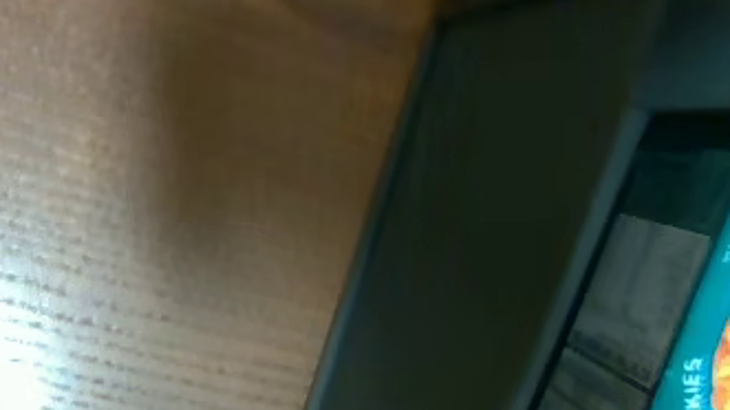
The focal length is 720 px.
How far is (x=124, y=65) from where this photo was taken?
16.0cm

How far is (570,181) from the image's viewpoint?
0.111 meters

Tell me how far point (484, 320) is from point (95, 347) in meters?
0.097

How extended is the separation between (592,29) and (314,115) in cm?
7.5

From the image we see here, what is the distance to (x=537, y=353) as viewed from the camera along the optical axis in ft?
0.348

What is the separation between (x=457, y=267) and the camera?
0.135 meters

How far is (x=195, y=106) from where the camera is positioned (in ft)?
0.543

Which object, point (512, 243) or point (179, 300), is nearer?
point (512, 243)

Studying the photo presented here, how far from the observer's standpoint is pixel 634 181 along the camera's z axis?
0.188m

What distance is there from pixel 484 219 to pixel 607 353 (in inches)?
2.64

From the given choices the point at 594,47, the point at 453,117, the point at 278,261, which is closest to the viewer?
the point at 594,47

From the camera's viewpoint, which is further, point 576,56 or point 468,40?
point 468,40

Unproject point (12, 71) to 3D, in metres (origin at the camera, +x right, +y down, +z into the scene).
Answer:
(-0.076, -0.029, 0.154)

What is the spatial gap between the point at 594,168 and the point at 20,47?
12.1cm

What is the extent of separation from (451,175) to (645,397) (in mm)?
68

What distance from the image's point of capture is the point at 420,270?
15.0 cm

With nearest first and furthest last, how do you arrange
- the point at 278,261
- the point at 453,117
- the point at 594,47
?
the point at 594,47
the point at 453,117
the point at 278,261

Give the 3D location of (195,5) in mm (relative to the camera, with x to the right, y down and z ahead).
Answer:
(-38, -44, 163)

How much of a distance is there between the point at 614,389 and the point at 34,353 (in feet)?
0.452

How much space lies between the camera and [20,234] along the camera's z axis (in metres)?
0.159

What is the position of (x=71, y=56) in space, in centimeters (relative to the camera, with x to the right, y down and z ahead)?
(-6.4, -3.2, 15.7)

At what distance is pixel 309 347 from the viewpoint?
0.181 meters

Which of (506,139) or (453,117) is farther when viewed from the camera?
(453,117)
